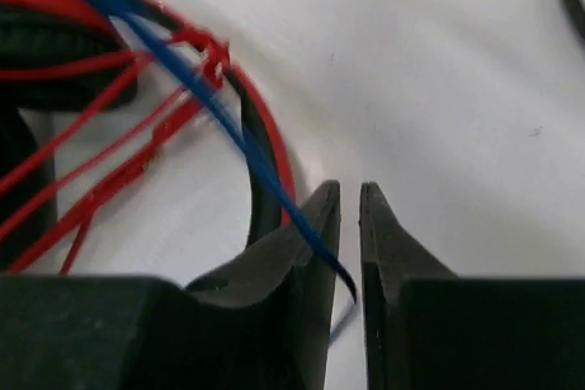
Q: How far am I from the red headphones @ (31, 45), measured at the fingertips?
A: Approximately 5.4 inches.
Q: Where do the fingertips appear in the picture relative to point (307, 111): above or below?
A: Below.
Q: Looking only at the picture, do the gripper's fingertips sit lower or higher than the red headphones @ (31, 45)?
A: Lower.
